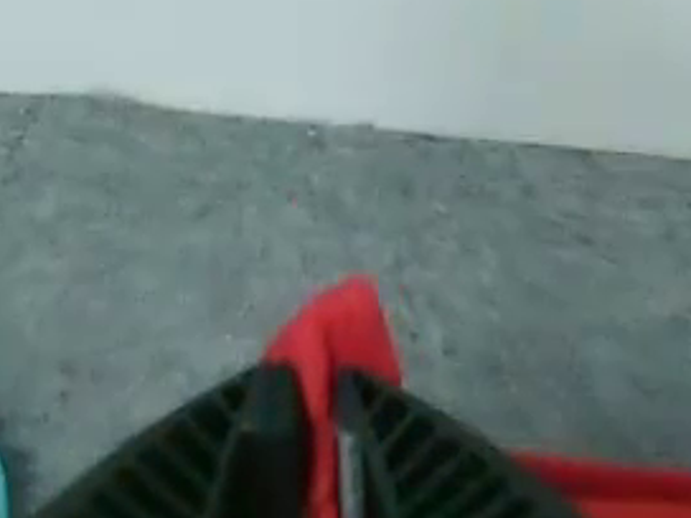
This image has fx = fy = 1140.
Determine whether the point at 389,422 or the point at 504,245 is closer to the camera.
the point at 389,422
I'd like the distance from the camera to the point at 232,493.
11.4 cm
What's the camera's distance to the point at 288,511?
12.5 cm
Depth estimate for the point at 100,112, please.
47.1 cm
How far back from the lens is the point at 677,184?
46.9 cm
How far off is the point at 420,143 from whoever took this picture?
47.3 cm
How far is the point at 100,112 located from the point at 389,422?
36.9 cm
